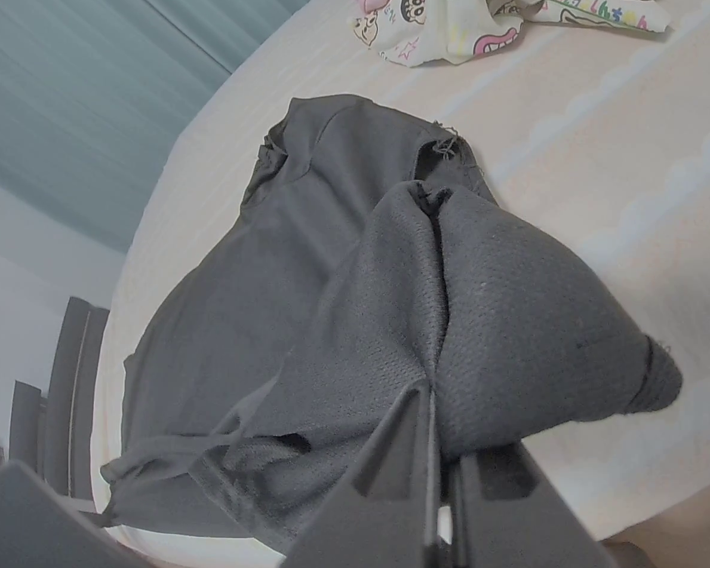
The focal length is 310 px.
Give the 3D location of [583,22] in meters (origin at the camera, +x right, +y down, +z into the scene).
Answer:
(0.151, -0.179, 0.125)

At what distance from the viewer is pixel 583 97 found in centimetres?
12.4

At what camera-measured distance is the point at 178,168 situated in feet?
2.888

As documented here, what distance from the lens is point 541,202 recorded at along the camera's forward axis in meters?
0.130

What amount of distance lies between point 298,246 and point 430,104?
5.88 inches

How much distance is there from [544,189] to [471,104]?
0.313 ft

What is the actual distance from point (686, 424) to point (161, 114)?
81.03 inches

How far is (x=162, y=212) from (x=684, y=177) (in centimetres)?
94.5

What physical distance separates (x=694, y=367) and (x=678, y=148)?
10.1 cm

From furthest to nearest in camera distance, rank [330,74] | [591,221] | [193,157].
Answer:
[193,157]
[330,74]
[591,221]

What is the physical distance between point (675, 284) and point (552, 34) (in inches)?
8.01

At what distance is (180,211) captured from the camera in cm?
60.1

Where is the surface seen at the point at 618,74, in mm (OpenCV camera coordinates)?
(150, -119, 110)

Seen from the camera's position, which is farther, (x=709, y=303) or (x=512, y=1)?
(x=512, y=1)

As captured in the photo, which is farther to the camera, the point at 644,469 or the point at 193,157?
the point at 193,157

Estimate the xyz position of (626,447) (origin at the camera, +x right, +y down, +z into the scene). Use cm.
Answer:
(9.3, 6.6, 8.1)

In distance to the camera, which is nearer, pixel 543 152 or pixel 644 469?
pixel 644 469

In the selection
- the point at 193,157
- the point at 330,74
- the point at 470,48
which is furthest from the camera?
the point at 193,157

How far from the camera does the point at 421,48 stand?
21.1cm

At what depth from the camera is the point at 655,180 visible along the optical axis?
0.090 m

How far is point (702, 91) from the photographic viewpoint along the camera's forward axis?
0.237ft

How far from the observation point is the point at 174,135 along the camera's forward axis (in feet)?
5.163

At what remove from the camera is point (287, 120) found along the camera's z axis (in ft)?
1.115
